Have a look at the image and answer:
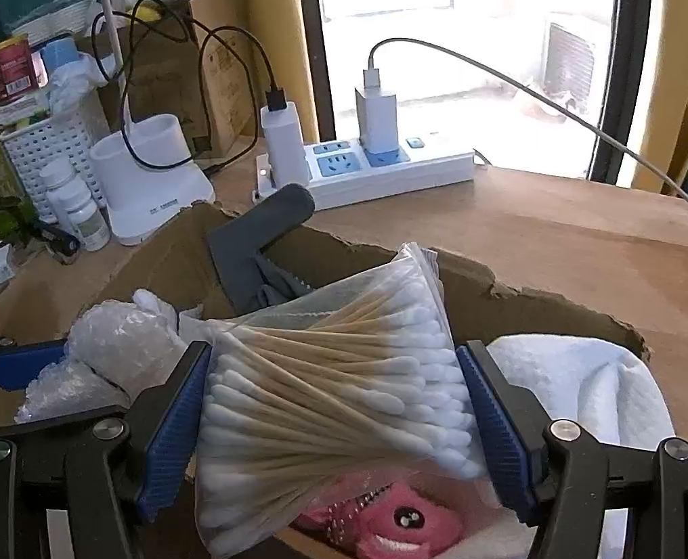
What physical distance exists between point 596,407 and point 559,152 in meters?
1.78

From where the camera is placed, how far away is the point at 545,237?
0.29 m

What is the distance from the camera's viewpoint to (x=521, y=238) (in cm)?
29.3

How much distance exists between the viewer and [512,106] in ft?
6.05

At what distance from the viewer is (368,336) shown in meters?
0.11

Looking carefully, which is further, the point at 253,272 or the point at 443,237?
the point at 443,237

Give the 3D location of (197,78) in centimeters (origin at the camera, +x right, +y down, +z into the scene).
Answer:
(-14.5, -19.5, 35.9)

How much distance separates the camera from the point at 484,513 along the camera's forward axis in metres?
0.13

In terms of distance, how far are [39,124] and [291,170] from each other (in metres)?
0.25

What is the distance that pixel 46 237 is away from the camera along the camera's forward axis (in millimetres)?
331

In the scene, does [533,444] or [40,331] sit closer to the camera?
[533,444]

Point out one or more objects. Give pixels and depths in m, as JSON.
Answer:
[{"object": "white towel", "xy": [585, 382], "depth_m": 0.124}, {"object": "box", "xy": [544, 301], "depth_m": 0.164}, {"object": "power strip", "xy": [381, 171], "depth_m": 0.329}, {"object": "pink soft toy", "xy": [401, 530], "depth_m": 0.129}]

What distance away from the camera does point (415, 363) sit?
9.9 centimetres

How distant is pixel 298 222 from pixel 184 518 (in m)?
0.17

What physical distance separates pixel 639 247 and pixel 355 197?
9.38 inches

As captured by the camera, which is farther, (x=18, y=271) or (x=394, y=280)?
(x=18, y=271)

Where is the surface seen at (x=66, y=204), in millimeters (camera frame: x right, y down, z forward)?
(-236, -59, 295)

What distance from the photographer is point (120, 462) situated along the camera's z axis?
0.233 feet
